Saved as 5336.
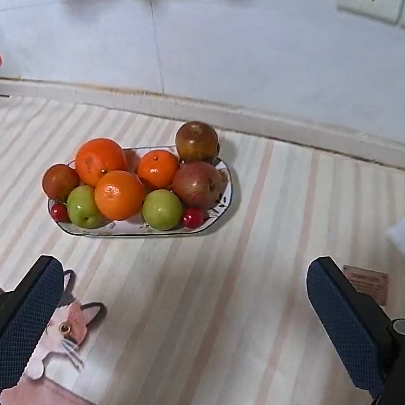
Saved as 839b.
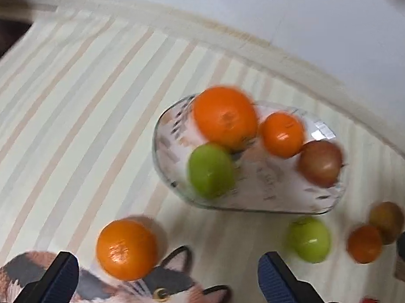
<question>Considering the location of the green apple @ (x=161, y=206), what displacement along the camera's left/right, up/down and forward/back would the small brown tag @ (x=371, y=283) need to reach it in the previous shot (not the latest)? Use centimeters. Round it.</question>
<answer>left: 28 / up: 11 / forward: 4</answer>
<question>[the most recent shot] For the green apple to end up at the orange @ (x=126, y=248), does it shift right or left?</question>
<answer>left</answer>
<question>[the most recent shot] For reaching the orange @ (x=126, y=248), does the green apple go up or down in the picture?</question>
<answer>down</answer>
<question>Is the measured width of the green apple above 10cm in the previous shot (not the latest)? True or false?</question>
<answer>false</answer>
